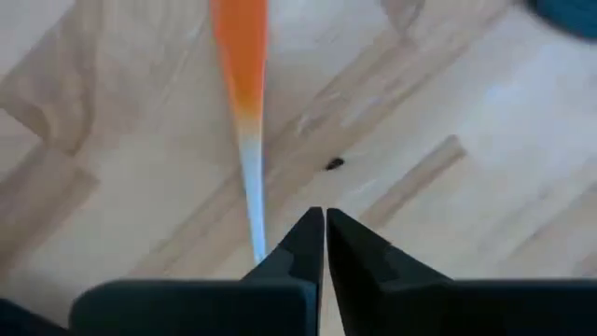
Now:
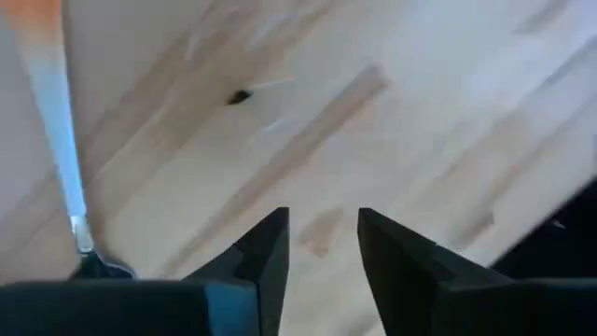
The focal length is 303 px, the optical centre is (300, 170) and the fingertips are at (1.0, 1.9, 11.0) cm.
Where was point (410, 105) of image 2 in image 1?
[490, 173]
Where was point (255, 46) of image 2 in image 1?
[350, 123]
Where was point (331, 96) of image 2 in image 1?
[414, 164]
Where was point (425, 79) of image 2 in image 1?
[504, 150]
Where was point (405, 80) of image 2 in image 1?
[485, 151]
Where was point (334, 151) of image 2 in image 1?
[414, 213]
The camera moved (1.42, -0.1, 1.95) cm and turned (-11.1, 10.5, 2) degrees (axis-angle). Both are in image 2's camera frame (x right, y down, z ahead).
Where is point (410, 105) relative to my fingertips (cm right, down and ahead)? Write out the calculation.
In image 1: (490, 173)
Lens distortion: small, but the point shifts too little to triangulate reliably
Depth by eye ≈ 16.2 cm
Right of the camera = (x − centre x) × depth ÷ focal length = (410 − 300) × 16.2 ÷ 303 = 5.9 cm
Down from the camera = (y − centre y) × depth ÷ focal length = (105 − 170) × 16.2 ÷ 303 = -3.5 cm
From the fingertips = (right, down, depth) − fingertips = (5.9, -3.5, 16.2) − (1.0, 1.9, 11.0) = (4.9, -5.4, 5.2) cm
Is that point where the fingertips would close? no
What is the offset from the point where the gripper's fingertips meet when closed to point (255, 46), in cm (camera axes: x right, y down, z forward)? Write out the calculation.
In image 1: (350, 123)
Lens distortion: small
Corrected for the turn = (350, 123) rotated by (11.1, -10.5, -2) degrees = (292, 60)
Shift in x = 292 − 255 = 37 px
Pixels from centre = 292 − 300 = -8 px
Depth = (focal length × move right − pixels from centre × move ahead) ÷ shift = (303 × 1.42 − (-8) × 1.95) ÷ 37 = (430.26 − (-15.6)) ÷ 37 = 445.86 ÷ 37 = 12.1 cm
Right of the camera = (x − centre x) × depth ÷ focal length = (255 − 300) × 12.1 ÷ 303 = -1.8 cm
Down from the camera = (y − centre y) × depth ÷ focal length = (46 − 170) × 12.1 ÷ 303 = -5.0 cm
From the fingertips = (right, down, depth) − fingertips = (-1.8, -5.0, 12.1) − (1.0, 1.9, 11.0) = (-2.8, -6.9, 1.1) cm
Is that point where the fingertips would close? no
